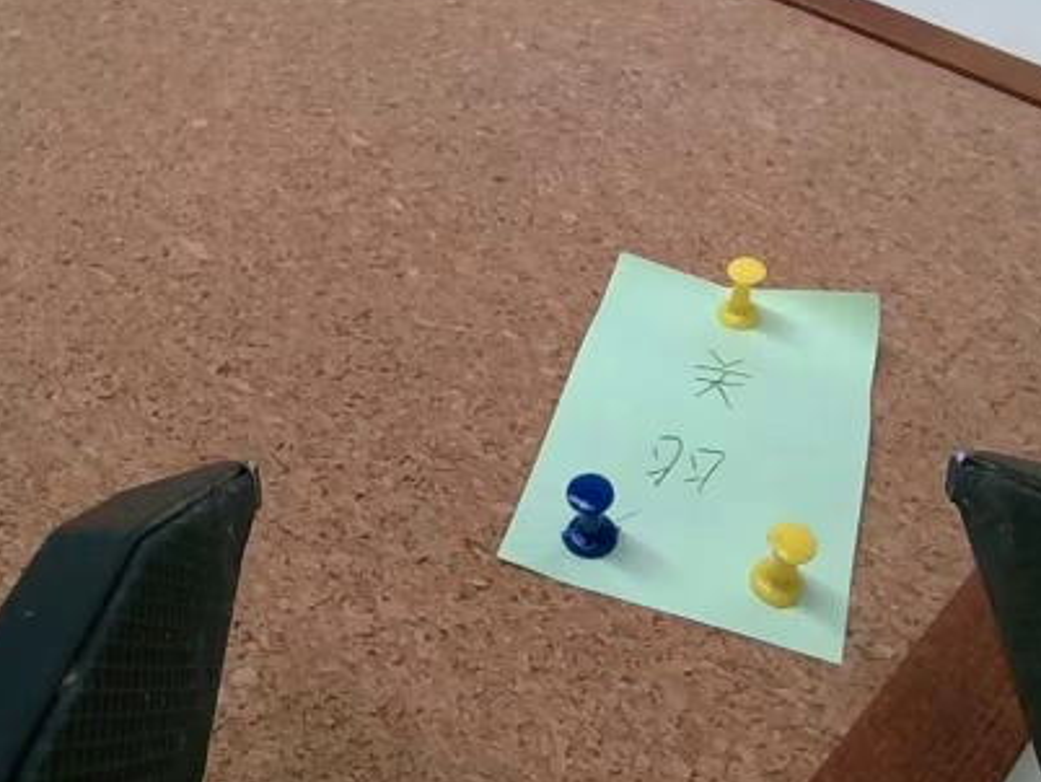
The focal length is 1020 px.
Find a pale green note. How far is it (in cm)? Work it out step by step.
Location: (705, 444)
Endpoints: (564, 392), (867, 483)
Size in pixels = sqrt((867 - 564)^2 + (483 - 392)^2) = 316 px
Actual size ≈ 5.2 cm
Distance = focal length * actual size / size in pixels = 1020 * 5.2 / 316 = 16.8 cm
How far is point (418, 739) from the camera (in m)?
0.130
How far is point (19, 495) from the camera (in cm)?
15.4
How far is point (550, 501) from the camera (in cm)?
15.8
